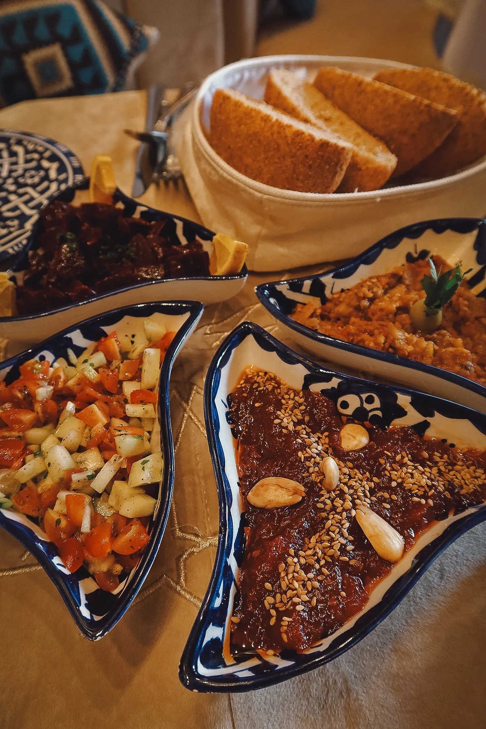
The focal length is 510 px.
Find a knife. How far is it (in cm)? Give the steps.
Position in the image: (148, 148)
Endpoints: (139, 196), (158, 84)
Apparent size = sqrt((158 - 139)**2 + (196 - 84)**2) = 114 px
Real size ~ 11.0 cm
Distance = focal length * real size / apparent size = 510 * 11.0 / 114 = 49.2 cm
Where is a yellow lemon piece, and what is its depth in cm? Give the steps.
Position in the image: (102, 179)
Endpoints: (101, 202), (103, 154)
Apparent size = sqrt((103 - 101)**2 + (202 - 154)**2) = 48 px
Real size ~ 3.9 cm
Distance = focal length * real size / apparent size = 510 * 3.9 / 48 = 41.4 cm
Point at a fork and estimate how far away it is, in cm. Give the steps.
Position in the image: (170, 159)
Endpoints: (164, 183), (191, 89)
Apparent size = sqrt((191 - 164)**2 + (183 - 89)**2) = 98 px
Real size ~ 9.4 cm
Distance = focal length * real size / apparent size = 510 * 9.4 / 98 = 48.9 cm
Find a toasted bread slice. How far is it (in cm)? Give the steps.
Position in the image: (275, 144)
Endpoints: (210, 115), (343, 175)
Apparent size = sqrt((343 - 210)**2 + (175 - 115)**2) = 146 px
Real size ~ 10.9 cm
Distance = focal length * real size / apparent size = 510 * 10.9 / 146 = 38.1 cm
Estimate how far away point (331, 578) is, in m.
0.26
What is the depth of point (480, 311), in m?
0.37
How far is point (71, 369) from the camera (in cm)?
33.9
